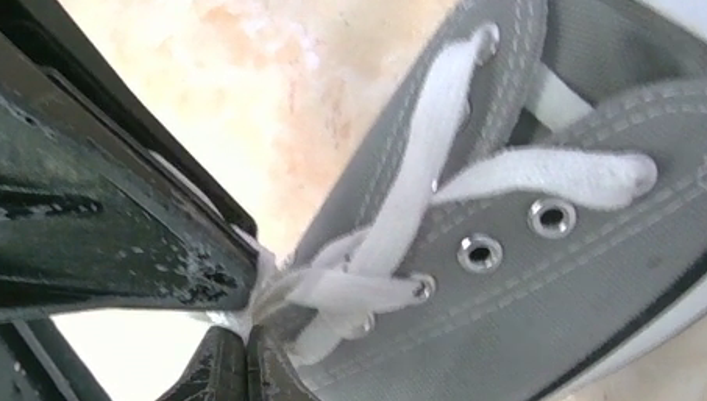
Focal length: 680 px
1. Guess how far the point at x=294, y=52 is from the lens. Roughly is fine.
24 centimeters
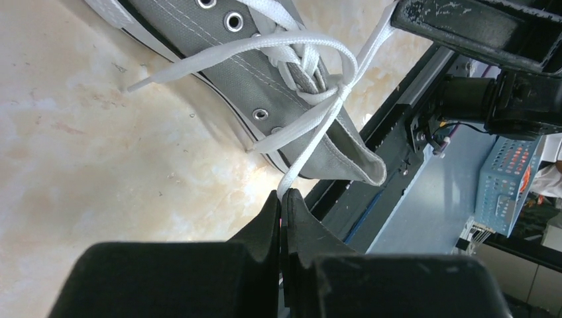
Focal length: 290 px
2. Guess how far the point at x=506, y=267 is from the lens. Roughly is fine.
392 centimeters
